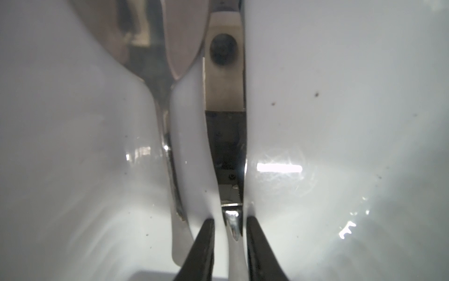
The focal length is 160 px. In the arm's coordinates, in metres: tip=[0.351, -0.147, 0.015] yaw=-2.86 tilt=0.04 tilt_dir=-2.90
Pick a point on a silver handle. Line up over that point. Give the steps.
Silver handle: at (234, 243)
Going straight down, the gripper lands at: (225, 227)
Offset right in the image ~ 0.006 m
Offset up in the image ~ -0.016 m
Image right, in the arm's axes = (cos(yaw), sin(yaw)) = (cos(-2.86), sin(-2.86)) = (-0.961, -0.278)
Image up, in the arm's axes = (-sin(yaw), cos(yaw)) = (0.278, -0.961)
Move = offset right * image right + offset up * image up = 0.006 * (-0.961, -0.278) + (-0.016) * (0.278, -0.961) = (-0.010, 0.014) m
Goal = tip + move = (0.351, -0.147) + (-0.010, 0.014) = (0.341, -0.133) m
Distance to move = sqrt((-0.010)**2 + 0.014**2) = 0.017 m
Lined up before the move (within 0.02 m)? 0.017 < 0.02, so yes
